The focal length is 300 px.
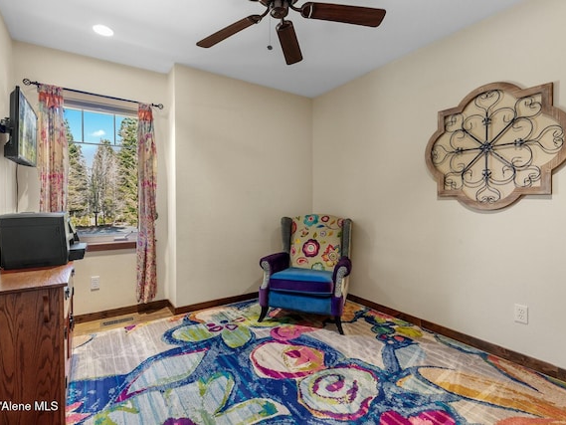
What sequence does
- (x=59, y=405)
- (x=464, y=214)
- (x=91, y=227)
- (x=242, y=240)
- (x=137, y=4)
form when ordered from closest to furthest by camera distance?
(x=59, y=405), (x=137, y=4), (x=464, y=214), (x=91, y=227), (x=242, y=240)

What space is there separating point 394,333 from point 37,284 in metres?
2.70

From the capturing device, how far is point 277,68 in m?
3.26

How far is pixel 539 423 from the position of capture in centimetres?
166

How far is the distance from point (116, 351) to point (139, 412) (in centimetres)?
84

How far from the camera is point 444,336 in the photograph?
2.69 metres

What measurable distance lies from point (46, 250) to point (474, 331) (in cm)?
326

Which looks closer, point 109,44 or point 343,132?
point 109,44

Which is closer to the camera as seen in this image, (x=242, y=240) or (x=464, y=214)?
(x=464, y=214)

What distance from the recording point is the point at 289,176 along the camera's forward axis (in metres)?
4.02

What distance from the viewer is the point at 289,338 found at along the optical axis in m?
2.61

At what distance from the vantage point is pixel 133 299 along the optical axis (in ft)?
10.5

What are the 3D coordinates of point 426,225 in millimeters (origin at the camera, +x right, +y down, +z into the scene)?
(1365, 123, 2866)

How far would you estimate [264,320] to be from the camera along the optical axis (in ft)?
9.80

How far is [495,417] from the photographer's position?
1695 millimetres

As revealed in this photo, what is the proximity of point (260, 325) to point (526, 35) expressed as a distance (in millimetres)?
3186

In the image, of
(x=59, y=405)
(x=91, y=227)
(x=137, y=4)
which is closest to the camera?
(x=59, y=405)

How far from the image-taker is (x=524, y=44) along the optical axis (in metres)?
2.21

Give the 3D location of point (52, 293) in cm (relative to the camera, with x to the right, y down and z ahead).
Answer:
(-115, 40, 144)

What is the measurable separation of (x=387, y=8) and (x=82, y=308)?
151 inches

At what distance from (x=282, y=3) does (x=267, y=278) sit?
227cm

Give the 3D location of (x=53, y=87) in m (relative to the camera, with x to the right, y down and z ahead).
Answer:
(-2.12, -1.15, 2.66)

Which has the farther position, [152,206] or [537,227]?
[152,206]
